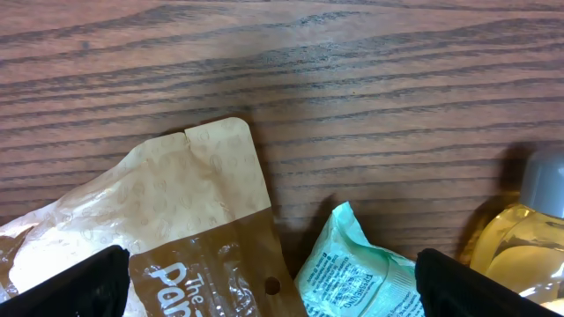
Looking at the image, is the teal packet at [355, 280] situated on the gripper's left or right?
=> right
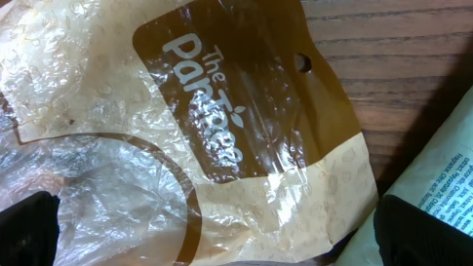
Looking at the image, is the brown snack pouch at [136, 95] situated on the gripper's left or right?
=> left
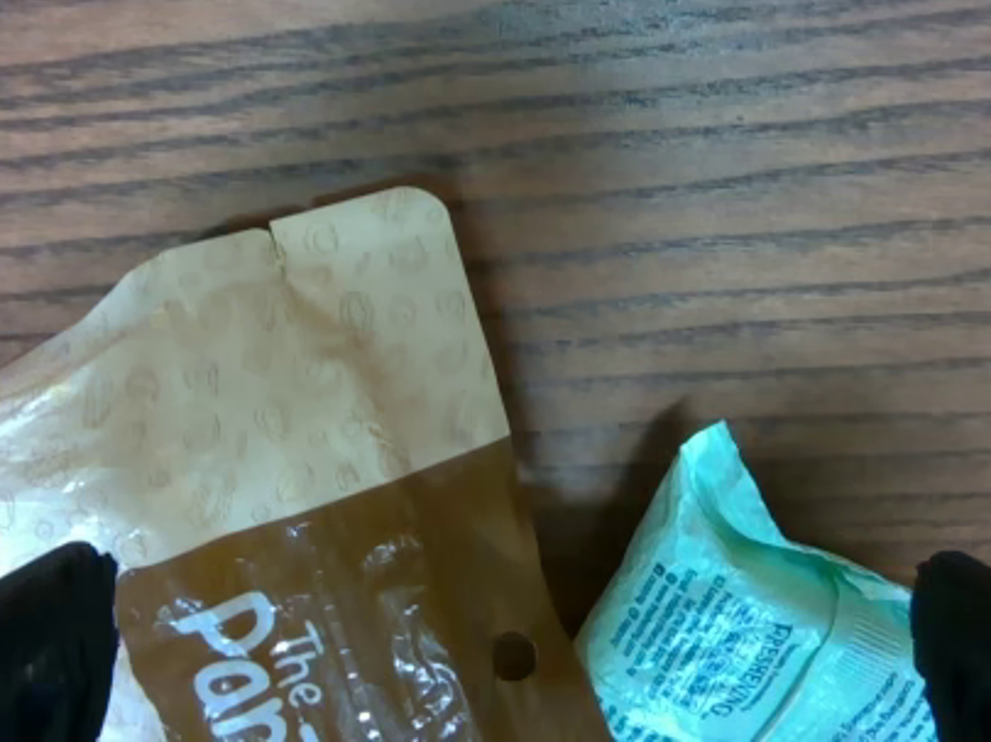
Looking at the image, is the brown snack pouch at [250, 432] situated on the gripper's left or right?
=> left
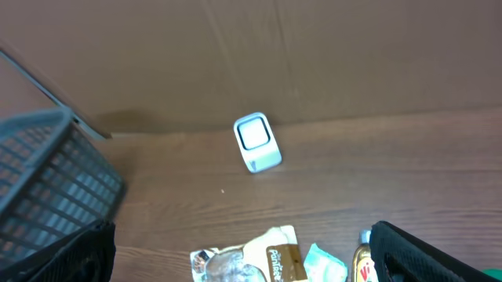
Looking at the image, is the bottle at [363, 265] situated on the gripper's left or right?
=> right
